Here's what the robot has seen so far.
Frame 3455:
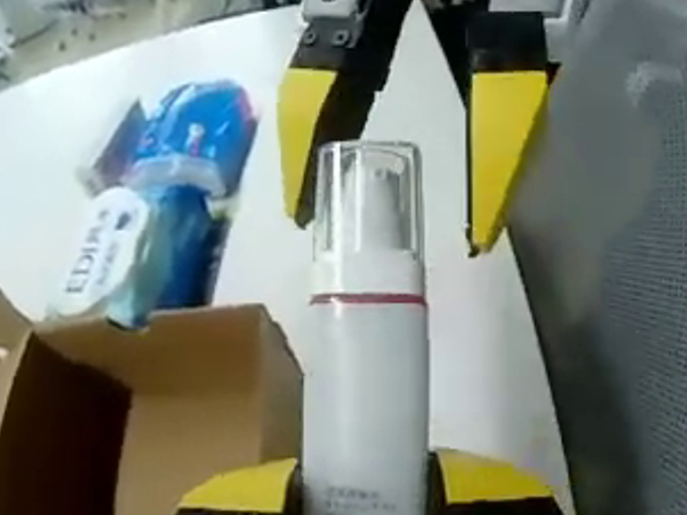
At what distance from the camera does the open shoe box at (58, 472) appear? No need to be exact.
The scene depth at the open shoe box at (58, 472) is 228 millimetres.
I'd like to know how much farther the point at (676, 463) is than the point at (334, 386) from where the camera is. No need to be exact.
Taking the point at (334, 386) as the reference, the point at (676, 463) is farther away by 79 millimetres.
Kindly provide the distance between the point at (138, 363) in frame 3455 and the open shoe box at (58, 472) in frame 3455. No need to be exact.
The 3D distance between the point at (138, 363) in frame 3455 and the open shoe box at (58, 472) in frame 3455 comes to 87 millimetres.
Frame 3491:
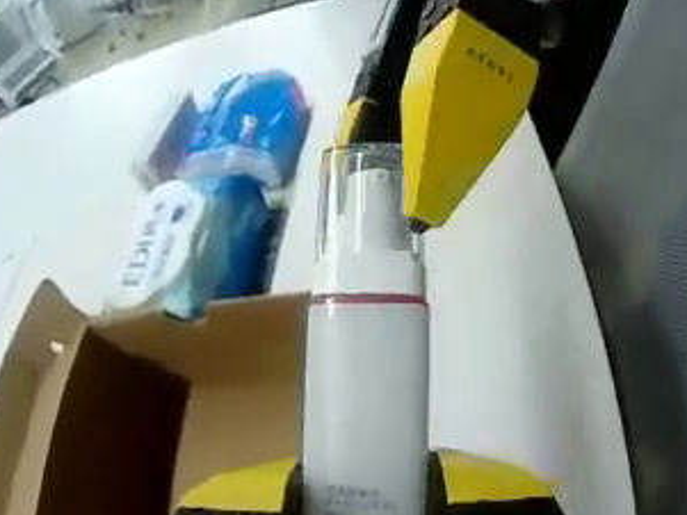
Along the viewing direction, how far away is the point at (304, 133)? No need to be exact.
The estimated depth of the point at (304, 133) from the camera is 467 millimetres.
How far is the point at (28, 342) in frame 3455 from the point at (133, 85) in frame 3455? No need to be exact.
Measured in 3D, the distance from the point at (28, 342) in frame 3455 to the point at (133, 85) in frame 3455 is 503 millimetres.
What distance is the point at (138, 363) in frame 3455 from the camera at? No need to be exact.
The camera sees the point at (138, 363) in frame 3455 at a depth of 266 millimetres.
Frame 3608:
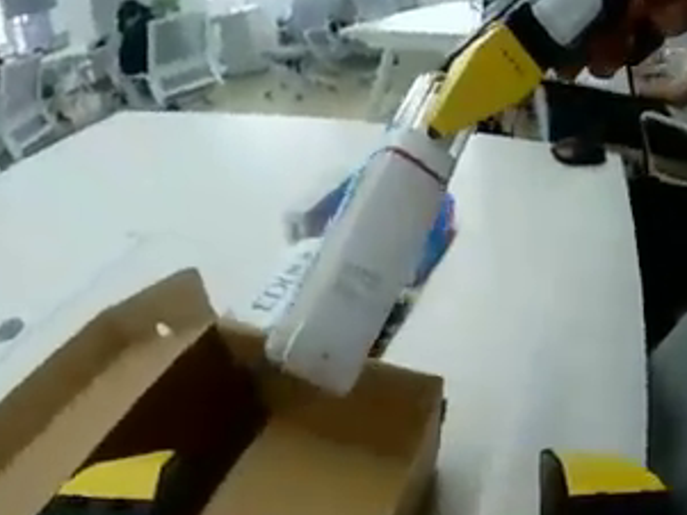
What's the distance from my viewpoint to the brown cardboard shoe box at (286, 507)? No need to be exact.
From the look of it, the brown cardboard shoe box at (286, 507) is 275 millimetres from the camera.
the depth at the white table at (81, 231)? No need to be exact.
The white table at (81, 231) sits 610 millimetres from the camera.
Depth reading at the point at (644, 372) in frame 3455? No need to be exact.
From the lens, the point at (644, 372) in frame 3455 is about 217 millimetres away.
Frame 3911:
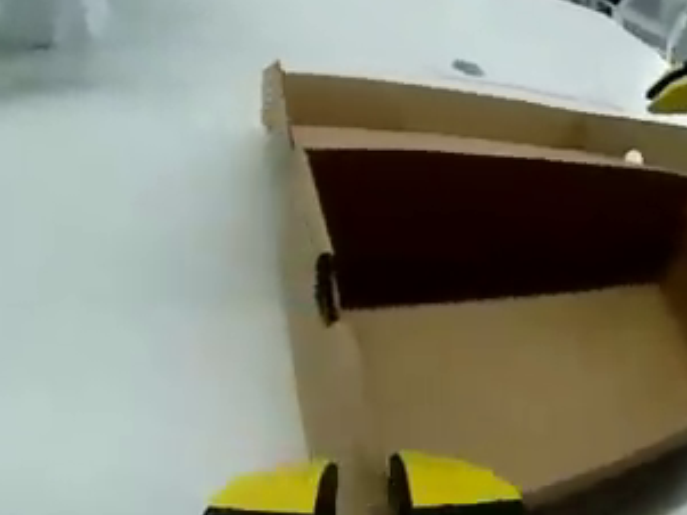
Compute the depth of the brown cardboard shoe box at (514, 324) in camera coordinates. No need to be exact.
In this image, the depth of the brown cardboard shoe box at (514, 324) is roughly 267 millimetres.
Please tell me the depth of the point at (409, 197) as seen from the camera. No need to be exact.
Seen from the camera, the point at (409, 197) lies at a depth of 230 millimetres.
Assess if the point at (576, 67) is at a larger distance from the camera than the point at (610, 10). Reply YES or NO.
NO.
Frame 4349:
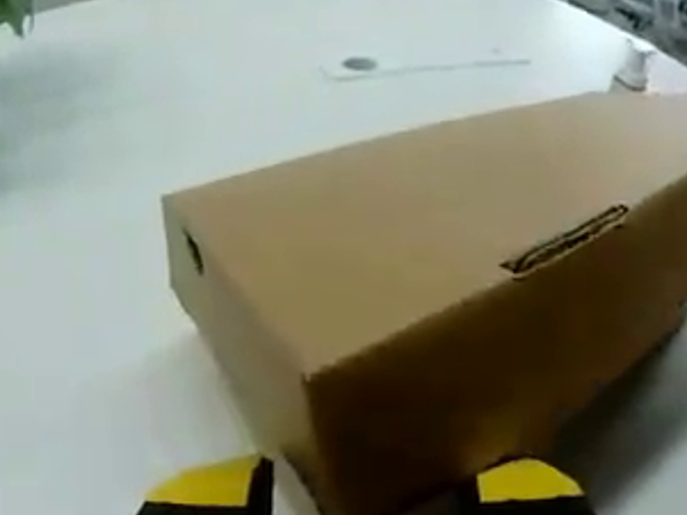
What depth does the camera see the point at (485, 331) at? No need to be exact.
From the viewpoint of this photo, the point at (485, 331) is 83 millimetres away.
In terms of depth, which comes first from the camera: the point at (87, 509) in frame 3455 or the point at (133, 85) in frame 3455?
The point at (87, 509) in frame 3455 and the point at (133, 85) in frame 3455 differ in depth, and the closer of them is the point at (87, 509) in frame 3455.
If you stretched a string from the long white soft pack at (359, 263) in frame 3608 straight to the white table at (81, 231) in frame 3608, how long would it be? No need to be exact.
The distance from the long white soft pack at (359, 263) in frame 3608 to the white table at (81, 231) in frame 3608 is 595 millimetres.
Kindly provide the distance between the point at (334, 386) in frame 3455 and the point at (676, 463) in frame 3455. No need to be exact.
The distance from the point at (334, 386) in frame 3455 to the point at (676, 463) in frame 3455 is 200 millimetres.
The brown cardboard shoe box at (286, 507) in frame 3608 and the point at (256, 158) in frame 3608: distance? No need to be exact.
The real-world distance between the brown cardboard shoe box at (286, 507) in frame 3608 and the point at (256, 158) in frame 3608 is approximately 601 millimetres.
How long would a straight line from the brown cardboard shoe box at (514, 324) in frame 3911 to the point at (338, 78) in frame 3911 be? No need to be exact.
The vector from the brown cardboard shoe box at (514, 324) in frame 3911 to the point at (338, 78) in frame 3911 has a length of 212 millimetres.
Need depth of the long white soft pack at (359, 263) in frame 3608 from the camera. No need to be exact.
From where the picture was taken, the long white soft pack at (359, 263) in frame 3608 is about 149 millimetres away.
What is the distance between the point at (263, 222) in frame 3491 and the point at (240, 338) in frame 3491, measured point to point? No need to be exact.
In the real scene, the point at (263, 222) in frame 3491 and the point at (240, 338) in frame 3491 are separated by 142 millimetres, point to point.
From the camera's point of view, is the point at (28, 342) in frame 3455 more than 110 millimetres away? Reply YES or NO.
YES.
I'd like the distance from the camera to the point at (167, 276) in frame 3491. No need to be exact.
The range from the camera to the point at (167, 276) in frame 3491 is 298 millimetres.
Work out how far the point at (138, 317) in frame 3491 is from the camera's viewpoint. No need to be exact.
Measured from the camera, the point at (138, 317) in frame 3491 is 249 millimetres away.
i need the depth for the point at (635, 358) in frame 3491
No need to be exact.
The scene depth at the point at (635, 358) in frame 3491 is 251 millimetres.
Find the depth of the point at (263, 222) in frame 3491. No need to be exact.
The point at (263, 222) in frame 3491 appears at a camera distance of 380 millimetres.
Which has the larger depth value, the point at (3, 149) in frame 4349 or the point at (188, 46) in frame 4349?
Looking at the point at (3, 149) in frame 4349 and the point at (188, 46) in frame 4349, the one further back is the point at (188, 46) in frame 4349.
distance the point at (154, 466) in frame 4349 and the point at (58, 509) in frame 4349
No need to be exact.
The segment joining the point at (154, 466) in frame 4349 and the point at (58, 509) in frame 4349 has a length of 55 millimetres.
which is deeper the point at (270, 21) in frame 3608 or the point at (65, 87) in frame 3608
Measured from the camera, the farther of the point at (270, 21) in frame 3608 and the point at (65, 87) in frame 3608 is the point at (270, 21) in frame 3608.
